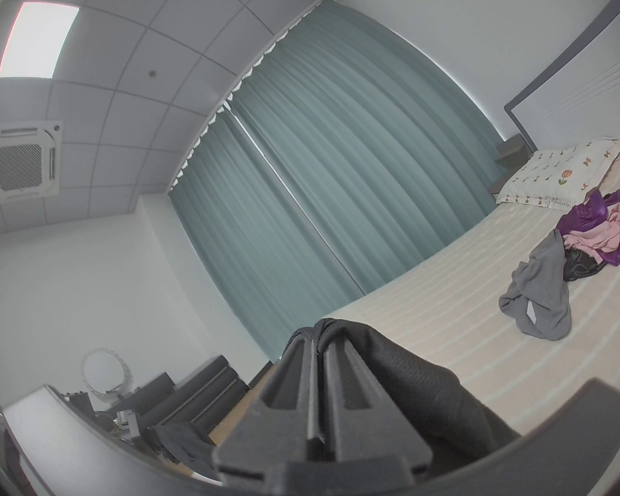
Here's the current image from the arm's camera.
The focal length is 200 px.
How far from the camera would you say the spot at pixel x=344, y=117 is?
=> around 142.8 centimetres
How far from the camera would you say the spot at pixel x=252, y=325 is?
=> around 242.6 centimetres
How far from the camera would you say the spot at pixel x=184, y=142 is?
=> around 204.9 centimetres
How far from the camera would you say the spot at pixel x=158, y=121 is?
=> around 153.1 centimetres
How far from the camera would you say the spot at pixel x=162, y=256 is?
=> around 218.1 centimetres
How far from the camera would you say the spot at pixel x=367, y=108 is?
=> around 134.1 centimetres
